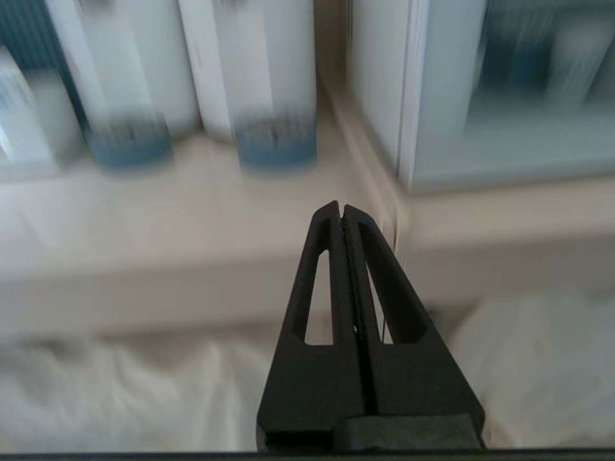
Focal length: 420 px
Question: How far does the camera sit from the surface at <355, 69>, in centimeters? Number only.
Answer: 71.1

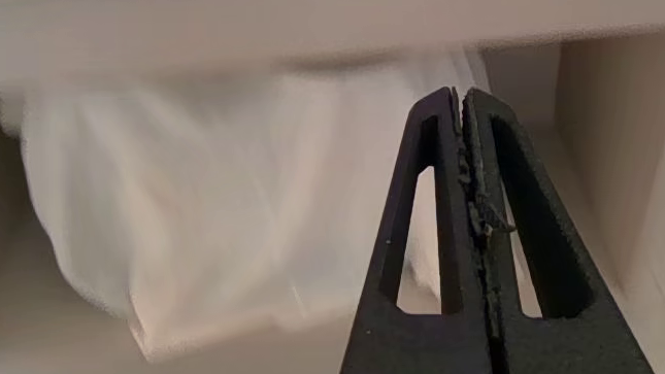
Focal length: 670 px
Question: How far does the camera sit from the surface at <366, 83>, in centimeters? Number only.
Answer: 66.5

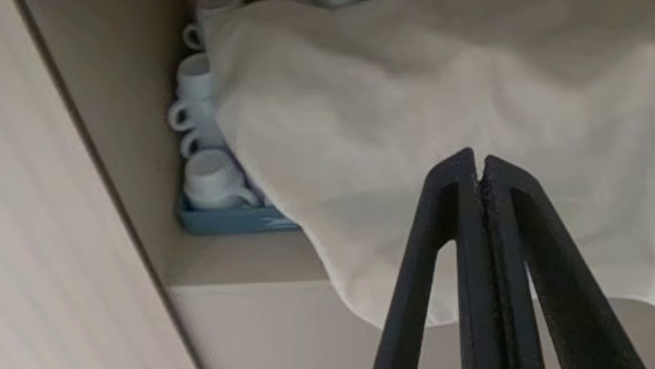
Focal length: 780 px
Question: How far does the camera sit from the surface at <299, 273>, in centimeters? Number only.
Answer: 93.1

